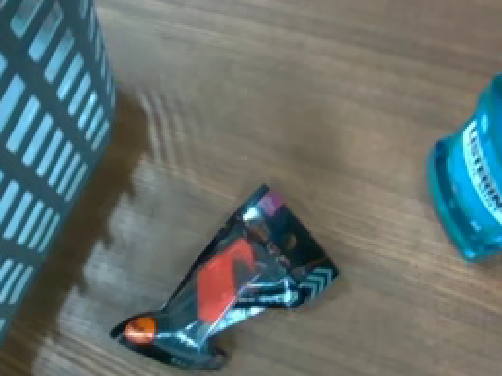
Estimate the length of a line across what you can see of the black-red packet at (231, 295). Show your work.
True size ≈ 12.4 cm
Endpoints: (163, 361), (304, 227)
Apparent size = sqrt((304 - 163)^2 + (361 - 227)^2) = 195 px
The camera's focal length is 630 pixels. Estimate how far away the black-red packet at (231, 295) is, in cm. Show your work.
Distance = focal length * true size / apparent size = 630 * 12.4 / 195 = 40.1 cm
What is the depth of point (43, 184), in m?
0.336
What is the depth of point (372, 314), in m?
0.408
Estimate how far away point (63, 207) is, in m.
0.390
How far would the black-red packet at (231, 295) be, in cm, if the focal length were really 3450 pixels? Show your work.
Distance = focal length * true size / apparent size = 3450 * 12.4 / 195 = 219.4 cm
